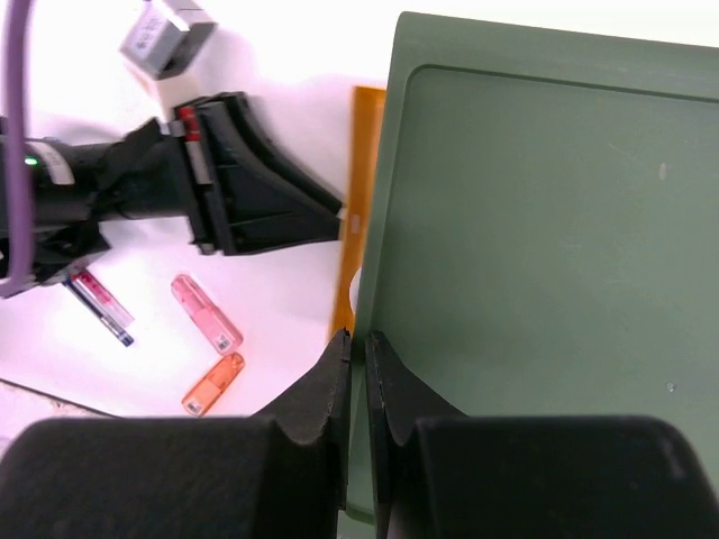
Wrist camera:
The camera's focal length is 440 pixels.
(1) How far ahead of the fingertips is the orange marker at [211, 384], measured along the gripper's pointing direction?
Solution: 11.9 cm
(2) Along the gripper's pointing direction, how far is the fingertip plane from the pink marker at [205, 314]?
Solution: 15.9 cm
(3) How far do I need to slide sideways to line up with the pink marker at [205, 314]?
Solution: Left: 14.5 cm
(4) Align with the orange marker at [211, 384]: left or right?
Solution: Left
